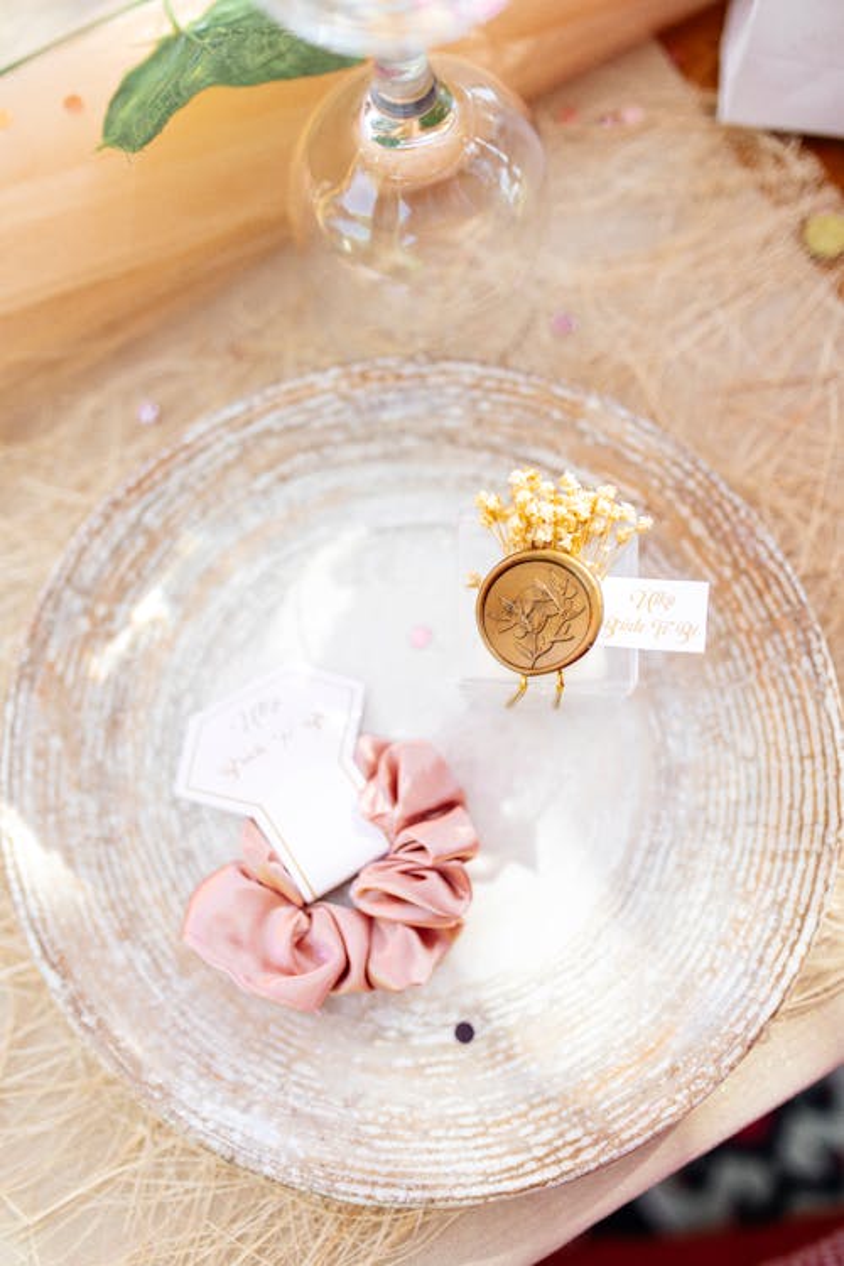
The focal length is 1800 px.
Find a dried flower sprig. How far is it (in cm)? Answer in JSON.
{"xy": [562, 519], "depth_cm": 59.2}
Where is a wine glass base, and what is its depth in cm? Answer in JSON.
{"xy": [422, 198], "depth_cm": 62.7}
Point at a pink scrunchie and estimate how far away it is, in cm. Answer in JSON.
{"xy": [382, 893], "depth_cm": 62.4}
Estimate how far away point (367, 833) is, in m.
0.640
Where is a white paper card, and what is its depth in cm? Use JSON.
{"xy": [287, 772], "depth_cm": 65.3}
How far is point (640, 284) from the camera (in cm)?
70.7
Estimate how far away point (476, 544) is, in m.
0.648
